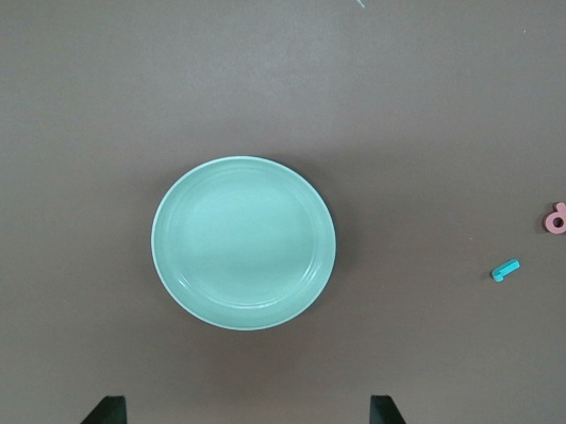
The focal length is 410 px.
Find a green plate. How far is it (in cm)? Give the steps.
Location: (245, 238)
Endpoints: (179, 179), (306, 306)
Size in the image = √((306 - 179)² + (306 - 179)²) = 180 px
Real size ≈ 19.5 cm
Distance = focal length · real size / size in the image = 410 · 19.5 / 180 = 44.4 cm
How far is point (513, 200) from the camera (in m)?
0.451
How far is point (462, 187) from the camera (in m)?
0.447
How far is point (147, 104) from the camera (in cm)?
42.2
